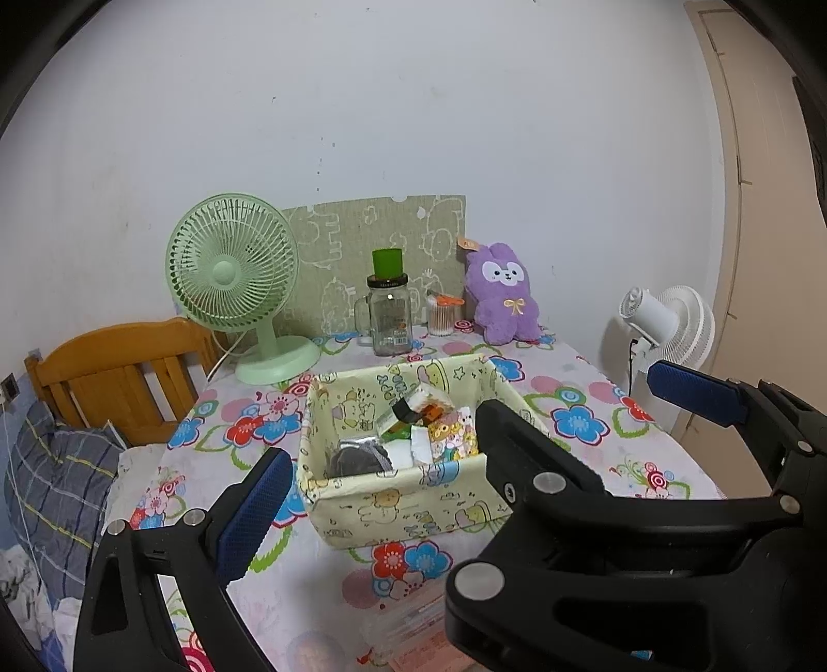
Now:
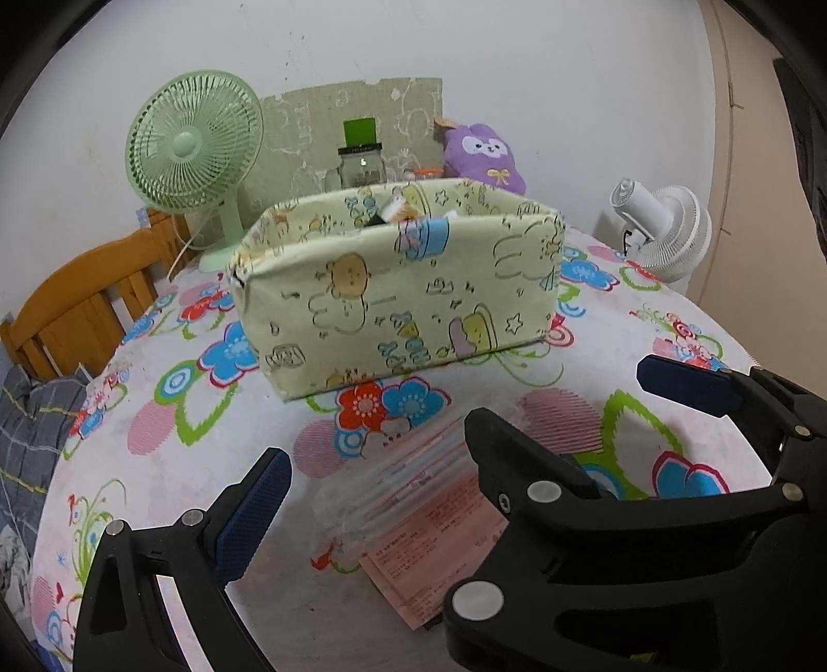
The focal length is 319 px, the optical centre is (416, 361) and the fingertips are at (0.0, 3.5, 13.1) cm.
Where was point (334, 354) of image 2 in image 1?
[373, 533]
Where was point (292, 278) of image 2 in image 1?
[348, 499]
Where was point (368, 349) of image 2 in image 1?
[397, 529]
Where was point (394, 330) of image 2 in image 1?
[415, 520]
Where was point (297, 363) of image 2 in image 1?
[347, 537]
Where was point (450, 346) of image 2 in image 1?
[455, 523]
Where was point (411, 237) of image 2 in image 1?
[431, 476]
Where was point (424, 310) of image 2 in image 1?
[438, 508]
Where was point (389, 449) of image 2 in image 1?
[410, 598]
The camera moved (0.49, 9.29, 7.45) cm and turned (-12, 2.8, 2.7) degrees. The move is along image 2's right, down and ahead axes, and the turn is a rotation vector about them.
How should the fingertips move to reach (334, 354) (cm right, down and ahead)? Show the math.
Match in image 1: (373, 533)
Lens distortion: too large to triangulate
Depth ≈ 17.5 cm
Right of the camera ≈ -4.7 cm
Down from the camera ≈ -0.4 cm
Offset = (right, down, depth) − fingertips = (-4.7, -0.4, 17.5) − (0.0, 3.5, 13.1) = (-4.7, -3.9, 4.4) cm
Would closing now pinch that exact spot? no
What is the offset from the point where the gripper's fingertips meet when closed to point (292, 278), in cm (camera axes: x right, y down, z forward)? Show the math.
Match in image 1: (348, 499)
Lens distortion: too large to triangulate
Depth ≈ 14.0 cm
Right of the camera ≈ -5.9 cm
Down from the camera ≈ -3.9 cm
Offset = (right, down, depth) − fingertips = (-5.9, -3.9, 14.0) − (0.0, 3.5, 13.1) = (-5.9, -7.4, 0.9) cm
Would closing now pinch that exact spot? no
